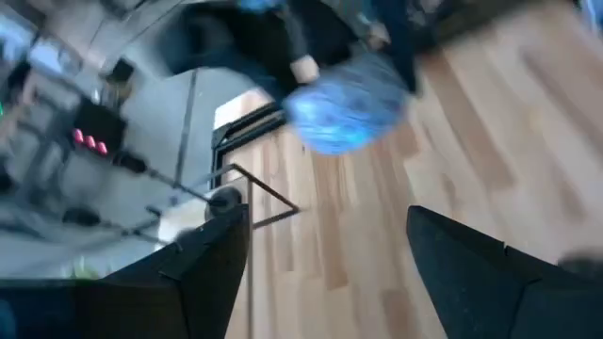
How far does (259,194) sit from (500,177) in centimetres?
44.3

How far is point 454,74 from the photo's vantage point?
0.54 meters

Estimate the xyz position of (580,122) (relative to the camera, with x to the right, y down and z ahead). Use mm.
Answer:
(367, -66, 399)

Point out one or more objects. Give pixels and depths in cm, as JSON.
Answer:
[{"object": "blue tin", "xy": [344, 104], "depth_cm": 14.3}]

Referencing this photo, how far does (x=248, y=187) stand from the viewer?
18.37 inches

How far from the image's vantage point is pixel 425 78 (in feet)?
1.87

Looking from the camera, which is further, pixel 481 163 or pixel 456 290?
pixel 481 163

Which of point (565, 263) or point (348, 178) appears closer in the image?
point (565, 263)

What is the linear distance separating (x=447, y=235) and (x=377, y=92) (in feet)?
0.27

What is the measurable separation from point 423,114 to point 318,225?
27.0 cm

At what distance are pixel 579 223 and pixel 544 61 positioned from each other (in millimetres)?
259

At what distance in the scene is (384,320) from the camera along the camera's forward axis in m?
0.42

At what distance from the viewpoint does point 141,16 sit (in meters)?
0.18

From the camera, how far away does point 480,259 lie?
6.9cm

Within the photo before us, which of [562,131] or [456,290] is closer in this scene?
[456,290]

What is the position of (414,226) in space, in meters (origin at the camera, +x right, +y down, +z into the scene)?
(0.037, 0.018, 0.102)

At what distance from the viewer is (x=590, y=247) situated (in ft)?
1.11

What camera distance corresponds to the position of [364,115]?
0.14 m
